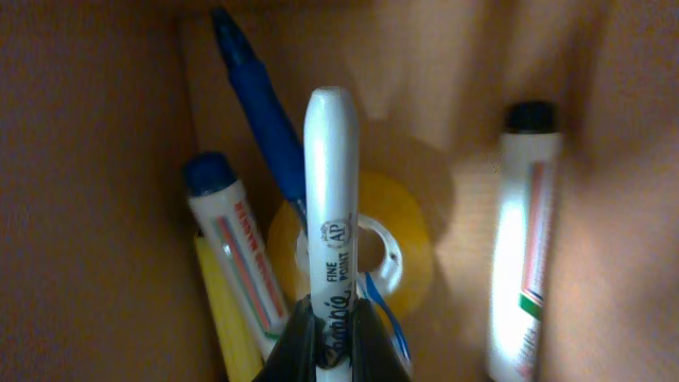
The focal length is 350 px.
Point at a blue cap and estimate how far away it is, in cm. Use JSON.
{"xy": [208, 174], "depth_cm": 9.7}
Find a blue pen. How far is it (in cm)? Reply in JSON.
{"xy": [277, 138], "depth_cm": 10.7}
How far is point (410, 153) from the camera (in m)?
0.12
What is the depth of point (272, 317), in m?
0.12
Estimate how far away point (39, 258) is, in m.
0.07
